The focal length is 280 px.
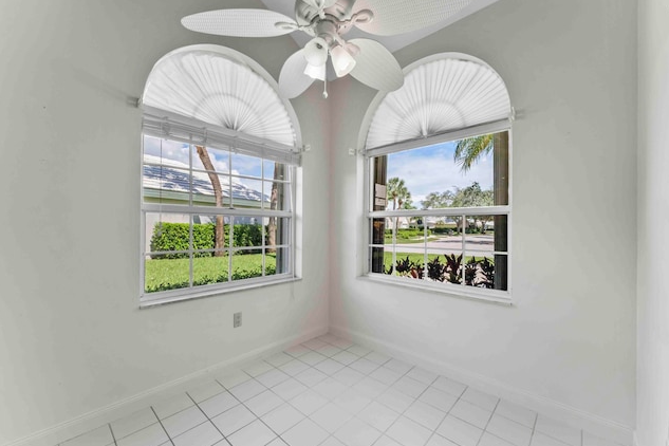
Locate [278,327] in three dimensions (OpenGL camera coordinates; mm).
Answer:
(-544, -1010, -2714)

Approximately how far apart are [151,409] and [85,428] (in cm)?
33

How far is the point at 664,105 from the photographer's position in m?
1.09

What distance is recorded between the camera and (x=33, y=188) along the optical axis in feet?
4.96

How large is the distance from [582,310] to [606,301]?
125mm

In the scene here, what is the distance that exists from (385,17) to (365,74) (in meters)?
0.31

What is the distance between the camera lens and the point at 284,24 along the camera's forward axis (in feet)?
4.12

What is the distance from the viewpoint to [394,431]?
1705mm

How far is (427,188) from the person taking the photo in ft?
8.51

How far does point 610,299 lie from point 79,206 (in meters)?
3.18

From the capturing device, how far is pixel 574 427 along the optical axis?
172 centimetres

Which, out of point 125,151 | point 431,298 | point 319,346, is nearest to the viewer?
point 125,151

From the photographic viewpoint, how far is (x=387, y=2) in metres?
1.09

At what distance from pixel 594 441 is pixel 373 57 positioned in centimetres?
247

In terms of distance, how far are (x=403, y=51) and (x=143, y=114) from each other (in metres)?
2.21

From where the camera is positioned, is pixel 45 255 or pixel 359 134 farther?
pixel 359 134

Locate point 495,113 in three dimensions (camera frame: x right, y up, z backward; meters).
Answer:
(1.22, 0.83, -2.12)

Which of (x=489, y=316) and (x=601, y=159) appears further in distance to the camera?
(x=489, y=316)

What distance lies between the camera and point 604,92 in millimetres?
1649

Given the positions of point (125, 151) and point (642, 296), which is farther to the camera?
point (125, 151)

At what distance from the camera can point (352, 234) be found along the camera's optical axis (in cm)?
299

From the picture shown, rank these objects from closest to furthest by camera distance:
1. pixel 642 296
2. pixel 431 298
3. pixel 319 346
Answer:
pixel 642 296 < pixel 431 298 < pixel 319 346

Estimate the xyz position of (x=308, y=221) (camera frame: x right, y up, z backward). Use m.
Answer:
(-0.28, 0.02, -2.97)
